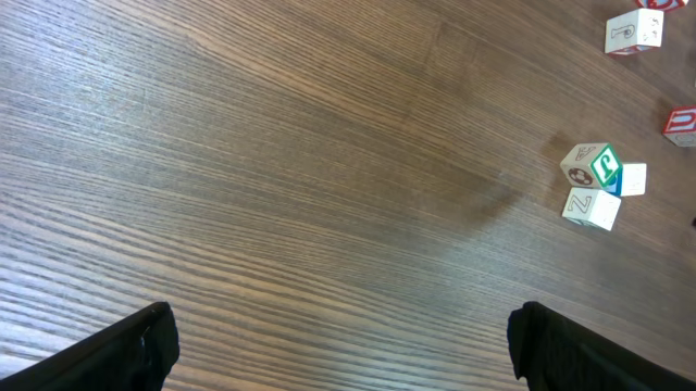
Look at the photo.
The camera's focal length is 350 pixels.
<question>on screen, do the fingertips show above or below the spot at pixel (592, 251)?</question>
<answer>Below</answer>
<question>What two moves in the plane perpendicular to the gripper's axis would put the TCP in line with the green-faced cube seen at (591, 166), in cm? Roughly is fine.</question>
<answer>Right 21 cm and down 4 cm</answer>
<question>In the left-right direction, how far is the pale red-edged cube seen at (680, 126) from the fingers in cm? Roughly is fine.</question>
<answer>Right 34 cm</answer>
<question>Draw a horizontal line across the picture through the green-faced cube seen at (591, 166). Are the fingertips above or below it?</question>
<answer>Below</answer>
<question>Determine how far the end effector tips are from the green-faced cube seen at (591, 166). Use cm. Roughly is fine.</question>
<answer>30 cm</answer>
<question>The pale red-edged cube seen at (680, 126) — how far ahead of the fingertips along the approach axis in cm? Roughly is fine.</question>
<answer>28 cm</answer>
